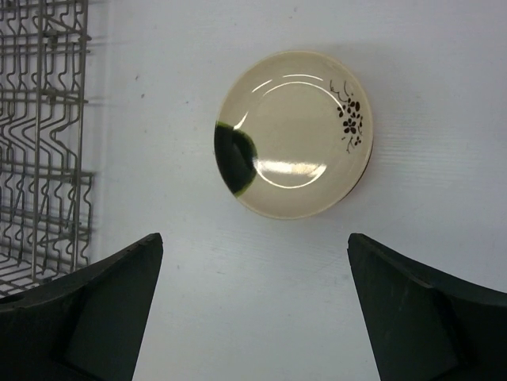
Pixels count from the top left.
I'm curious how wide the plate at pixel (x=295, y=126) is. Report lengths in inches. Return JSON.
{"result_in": 5.9}
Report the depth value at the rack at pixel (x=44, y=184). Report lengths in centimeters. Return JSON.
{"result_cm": 48.0}
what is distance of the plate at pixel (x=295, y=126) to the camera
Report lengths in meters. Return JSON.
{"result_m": 0.311}
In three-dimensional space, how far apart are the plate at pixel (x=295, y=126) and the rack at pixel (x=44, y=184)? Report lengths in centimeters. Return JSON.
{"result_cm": 40.9}
